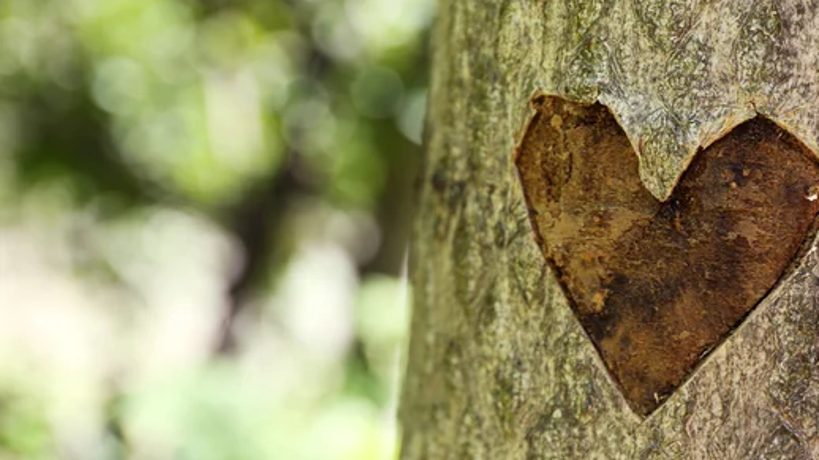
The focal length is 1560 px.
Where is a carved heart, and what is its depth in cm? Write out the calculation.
Pixel: (671, 242)
Endpoints: (532, 220), (797, 252)
Size in the image = sqrt((797 - 532)^2 + (252 - 220)^2) = 267 px
Actual size ≈ 8.3 cm
Distance = focal length * actual size / size in the image = 1560 * 8.3 / 267 = 48.5 cm
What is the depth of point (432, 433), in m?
0.57
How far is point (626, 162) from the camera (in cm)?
48.6
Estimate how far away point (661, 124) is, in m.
0.48
